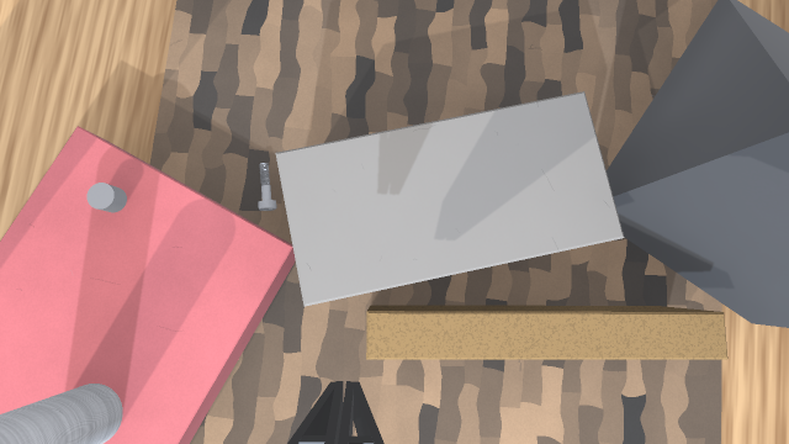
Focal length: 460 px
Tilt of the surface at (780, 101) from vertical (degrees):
0
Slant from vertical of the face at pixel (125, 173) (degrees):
90
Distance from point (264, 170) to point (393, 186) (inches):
3
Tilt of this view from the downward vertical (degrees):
7
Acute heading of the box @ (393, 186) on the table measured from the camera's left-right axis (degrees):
12
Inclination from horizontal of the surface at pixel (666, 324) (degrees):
0
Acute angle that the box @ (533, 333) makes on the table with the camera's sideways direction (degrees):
0
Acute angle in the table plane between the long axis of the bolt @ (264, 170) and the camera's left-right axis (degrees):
83
